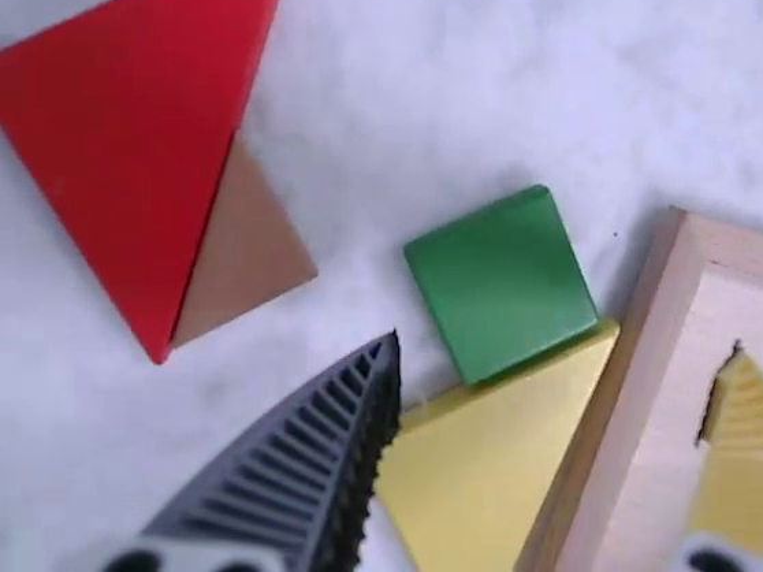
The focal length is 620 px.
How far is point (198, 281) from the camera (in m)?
0.127
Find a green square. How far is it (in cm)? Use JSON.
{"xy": [502, 282], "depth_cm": 13.7}
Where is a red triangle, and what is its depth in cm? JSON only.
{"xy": [138, 121], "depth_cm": 11.9}
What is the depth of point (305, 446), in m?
0.093
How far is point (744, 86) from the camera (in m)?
0.146
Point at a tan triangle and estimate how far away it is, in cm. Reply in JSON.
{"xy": [248, 251], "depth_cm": 12.8}
